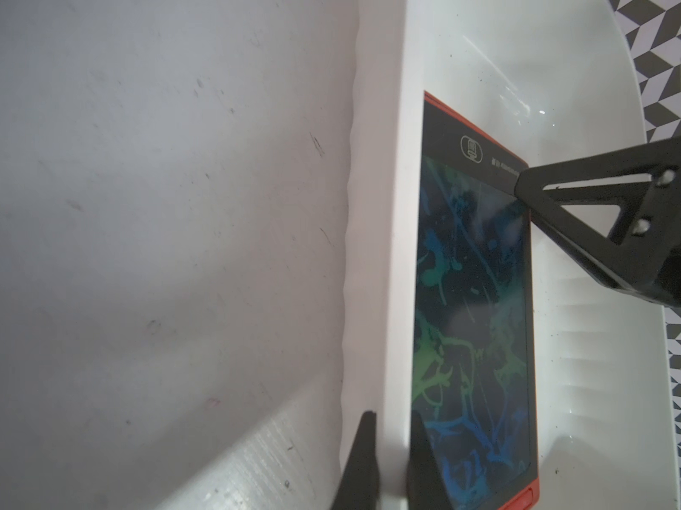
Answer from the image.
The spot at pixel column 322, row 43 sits 0.136 meters from the camera.
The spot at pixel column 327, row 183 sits 0.130 meters from the camera.
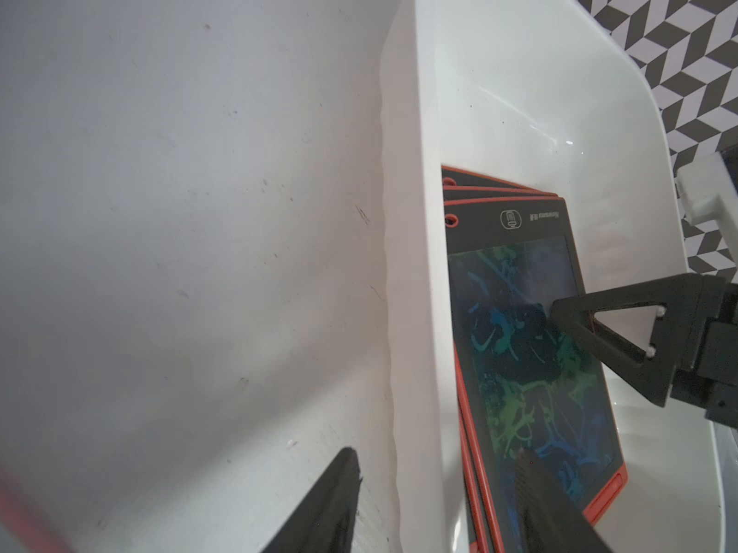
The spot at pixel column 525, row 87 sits 0.224 meters from the camera.
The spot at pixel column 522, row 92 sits 0.227 meters from the camera.
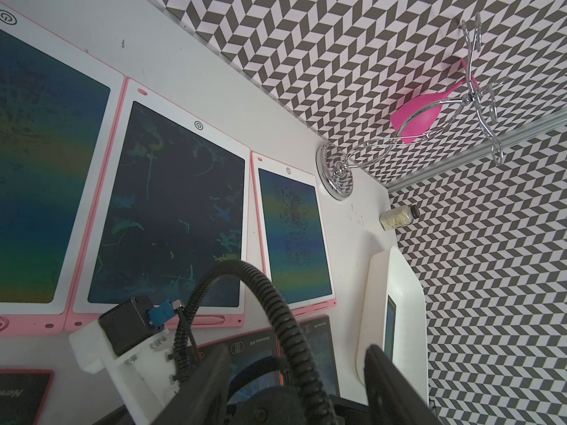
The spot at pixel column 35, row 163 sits 0.231 meters from the camera.
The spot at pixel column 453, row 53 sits 0.531 meters from the camera.
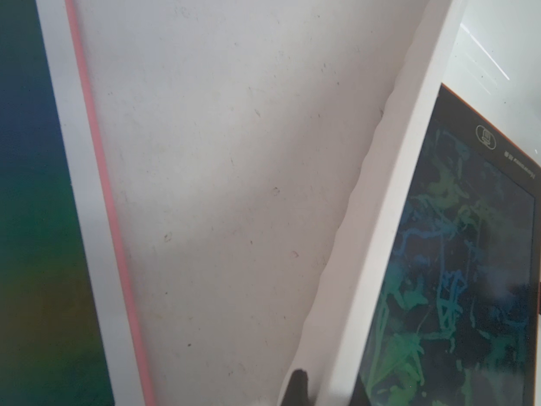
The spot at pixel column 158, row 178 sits 0.127 meters from the camera.
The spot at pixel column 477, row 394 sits 0.135 meters from the camera.
